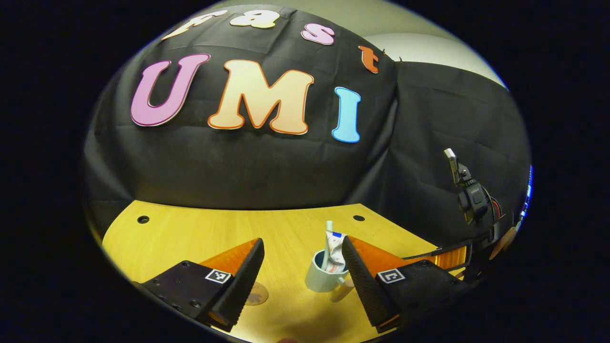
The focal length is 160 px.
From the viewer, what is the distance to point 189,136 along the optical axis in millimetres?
345

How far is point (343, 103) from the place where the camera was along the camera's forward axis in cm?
58.5

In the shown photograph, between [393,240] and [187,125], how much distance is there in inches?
29.72

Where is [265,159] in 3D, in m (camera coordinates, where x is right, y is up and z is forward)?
(-0.132, 0.055, 0.495)

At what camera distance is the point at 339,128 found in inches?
23.65

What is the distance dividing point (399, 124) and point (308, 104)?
66.5cm

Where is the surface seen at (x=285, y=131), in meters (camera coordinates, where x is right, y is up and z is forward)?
(-0.067, 0.164, 0.500)

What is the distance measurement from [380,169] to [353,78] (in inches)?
22.89

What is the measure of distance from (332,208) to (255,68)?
0.667 metres

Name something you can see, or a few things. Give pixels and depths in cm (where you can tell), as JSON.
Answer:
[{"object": "coaster", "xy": [259, 294]}, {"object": "cup", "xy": [317, 278], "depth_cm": 19.4}]

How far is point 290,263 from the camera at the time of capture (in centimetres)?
28.7

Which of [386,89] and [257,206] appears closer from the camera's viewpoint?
[257,206]

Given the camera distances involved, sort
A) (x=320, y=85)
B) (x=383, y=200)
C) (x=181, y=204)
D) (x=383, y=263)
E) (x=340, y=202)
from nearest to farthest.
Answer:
1. (x=383, y=263)
2. (x=181, y=204)
3. (x=320, y=85)
4. (x=340, y=202)
5. (x=383, y=200)

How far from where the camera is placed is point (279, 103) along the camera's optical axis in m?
0.458

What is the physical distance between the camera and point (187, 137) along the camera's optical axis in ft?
1.126

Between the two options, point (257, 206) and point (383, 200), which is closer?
point (257, 206)

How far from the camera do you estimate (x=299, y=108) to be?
49.8cm

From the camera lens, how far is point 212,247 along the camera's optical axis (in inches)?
10.75
